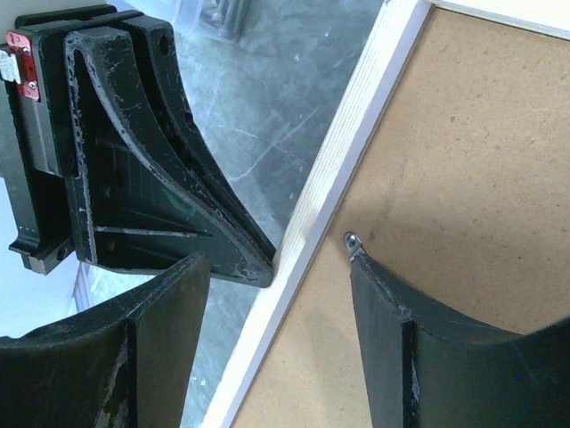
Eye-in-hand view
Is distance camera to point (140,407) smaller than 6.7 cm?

No.

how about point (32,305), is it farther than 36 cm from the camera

Yes.

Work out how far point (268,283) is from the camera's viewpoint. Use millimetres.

185 mm.

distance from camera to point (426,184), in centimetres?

13.5 cm.

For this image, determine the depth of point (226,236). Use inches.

6.7 in.

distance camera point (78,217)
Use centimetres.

15.9 cm.

